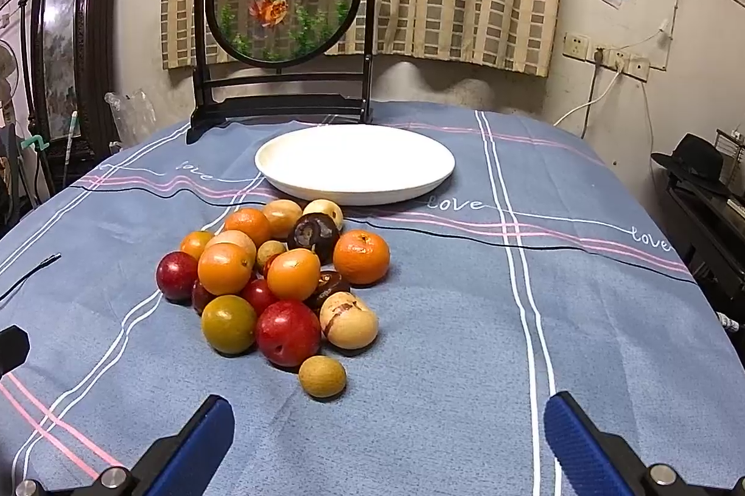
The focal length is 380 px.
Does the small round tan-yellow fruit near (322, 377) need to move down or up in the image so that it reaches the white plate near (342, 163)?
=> up
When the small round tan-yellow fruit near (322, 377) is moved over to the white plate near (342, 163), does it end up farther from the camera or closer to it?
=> farther
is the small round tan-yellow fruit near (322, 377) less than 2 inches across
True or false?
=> true
